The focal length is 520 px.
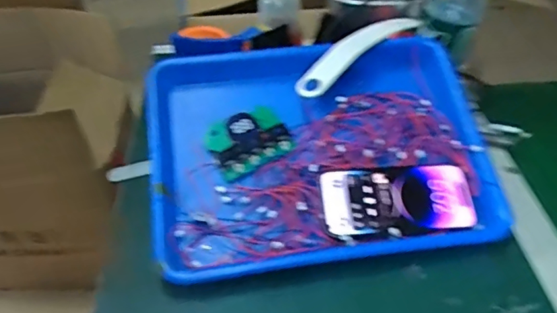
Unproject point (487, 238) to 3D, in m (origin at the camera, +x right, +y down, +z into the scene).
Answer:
(0.191, 0.075, 0.479)

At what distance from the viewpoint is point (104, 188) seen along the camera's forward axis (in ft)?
3.635

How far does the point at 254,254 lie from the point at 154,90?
214 millimetres

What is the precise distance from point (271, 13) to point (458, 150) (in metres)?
0.334

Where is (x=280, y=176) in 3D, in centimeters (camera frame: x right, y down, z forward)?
(0.2, 2.0, 52.3)

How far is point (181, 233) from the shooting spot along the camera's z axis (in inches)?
19.23

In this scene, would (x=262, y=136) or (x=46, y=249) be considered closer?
(x=262, y=136)

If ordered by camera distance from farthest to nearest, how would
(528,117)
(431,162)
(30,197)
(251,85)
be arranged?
(30,197)
(528,117)
(251,85)
(431,162)

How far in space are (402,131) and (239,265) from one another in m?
0.227

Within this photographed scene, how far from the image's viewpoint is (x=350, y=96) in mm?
580

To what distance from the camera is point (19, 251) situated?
1206 millimetres

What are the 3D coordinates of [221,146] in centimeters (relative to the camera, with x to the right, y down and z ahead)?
(-5.9, -1.0, 54.1)

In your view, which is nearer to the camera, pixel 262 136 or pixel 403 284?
pixel 403 284

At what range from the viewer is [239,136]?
21.37 inches

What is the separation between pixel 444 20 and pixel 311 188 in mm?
273

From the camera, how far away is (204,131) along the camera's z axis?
551 mm

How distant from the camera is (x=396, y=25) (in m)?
0.626

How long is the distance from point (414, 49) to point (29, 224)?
938 millimetres

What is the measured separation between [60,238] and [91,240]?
0.067 meters

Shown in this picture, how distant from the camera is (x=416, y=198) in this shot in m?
0.508

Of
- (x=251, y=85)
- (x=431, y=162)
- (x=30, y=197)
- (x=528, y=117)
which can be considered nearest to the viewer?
(x=431, y=162)

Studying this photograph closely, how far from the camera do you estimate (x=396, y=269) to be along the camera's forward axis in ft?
1.536

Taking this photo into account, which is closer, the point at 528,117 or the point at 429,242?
the point at 429,242
